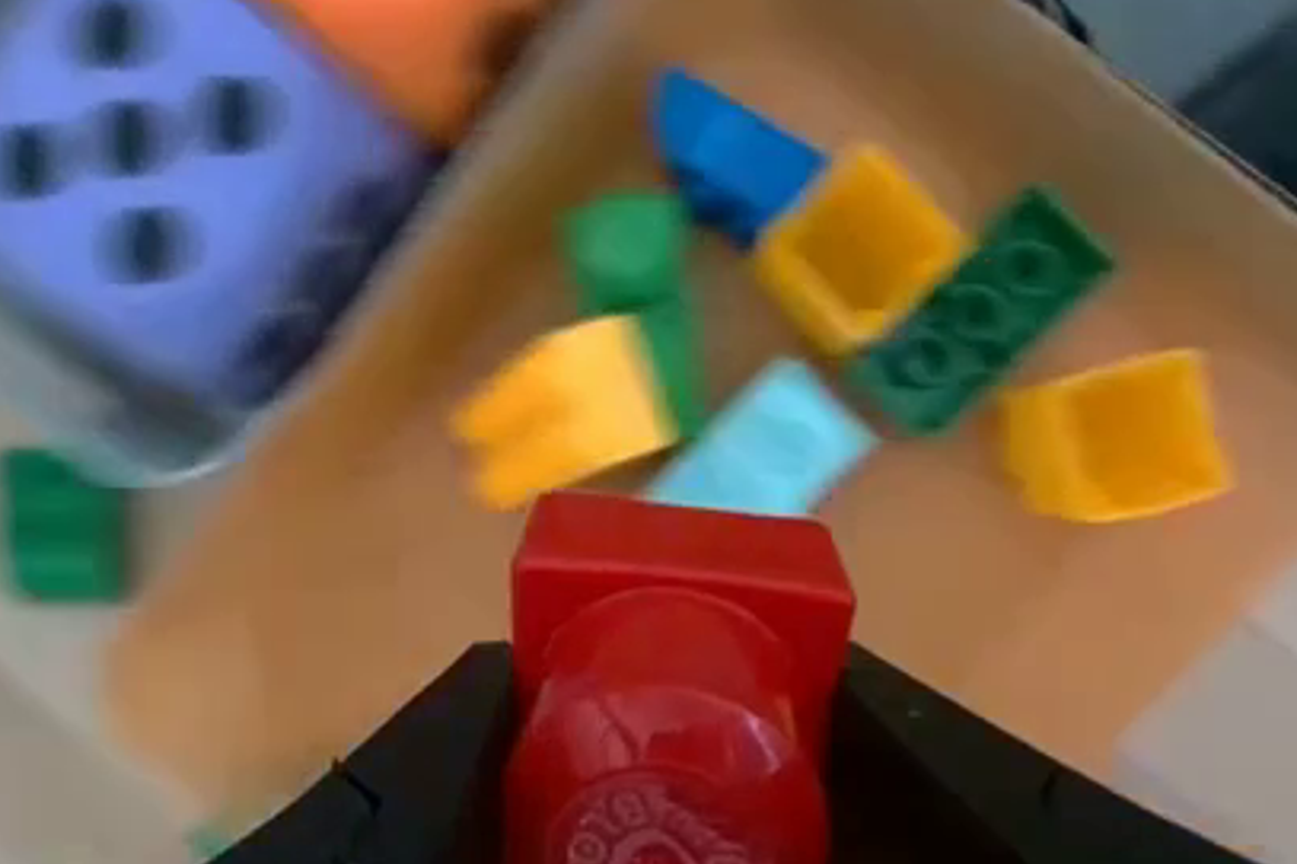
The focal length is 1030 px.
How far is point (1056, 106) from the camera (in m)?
0.226
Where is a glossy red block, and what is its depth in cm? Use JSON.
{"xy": [677, 763], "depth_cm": 7.5}
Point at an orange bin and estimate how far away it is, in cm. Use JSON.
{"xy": [1222, 610], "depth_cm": 27.0}
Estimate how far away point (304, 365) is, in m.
0.237
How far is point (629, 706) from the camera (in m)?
0.077
